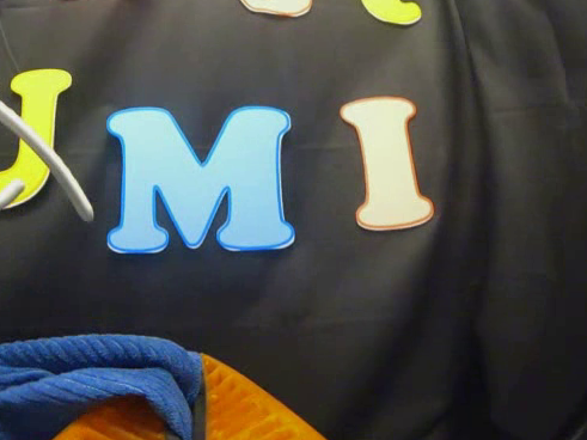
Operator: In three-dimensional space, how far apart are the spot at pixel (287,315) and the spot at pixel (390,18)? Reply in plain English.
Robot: Around 31.4 inches.
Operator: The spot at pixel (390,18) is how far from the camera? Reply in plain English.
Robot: Around 31.6 inches.
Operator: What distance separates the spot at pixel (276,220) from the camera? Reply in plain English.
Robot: 29.3 inches from the camera.
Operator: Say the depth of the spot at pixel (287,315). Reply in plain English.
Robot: Depth: 29.1 inches.
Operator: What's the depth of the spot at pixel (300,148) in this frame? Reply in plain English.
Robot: 29.7 inches.
